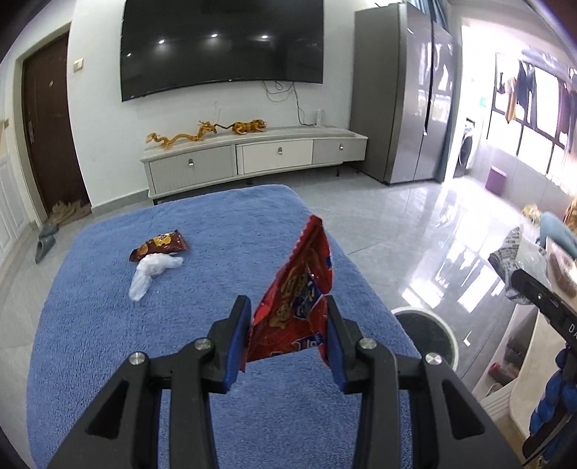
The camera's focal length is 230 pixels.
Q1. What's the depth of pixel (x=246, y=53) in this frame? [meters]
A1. 1.231 m.

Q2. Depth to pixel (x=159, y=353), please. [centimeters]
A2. 21.5 cm.

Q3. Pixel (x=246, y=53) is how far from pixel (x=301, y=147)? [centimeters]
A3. 88.2 cm.

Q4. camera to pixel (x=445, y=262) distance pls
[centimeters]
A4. 106.7 cm.

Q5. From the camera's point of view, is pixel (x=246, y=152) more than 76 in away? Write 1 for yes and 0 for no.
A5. 0

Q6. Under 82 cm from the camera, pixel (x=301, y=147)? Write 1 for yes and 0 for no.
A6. 0

